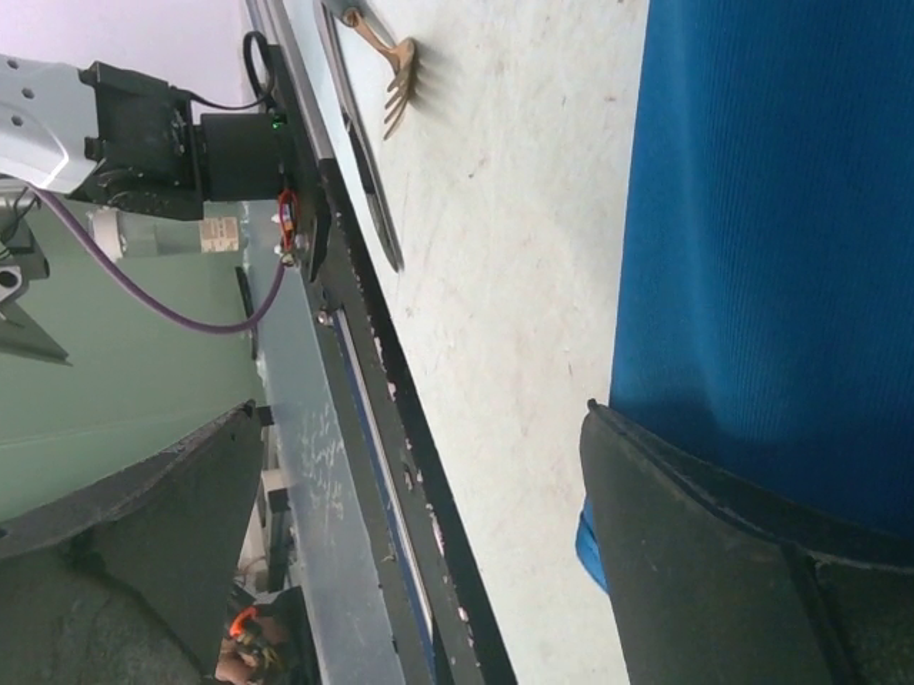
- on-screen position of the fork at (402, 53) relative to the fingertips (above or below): above
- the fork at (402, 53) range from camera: 24 centimetres
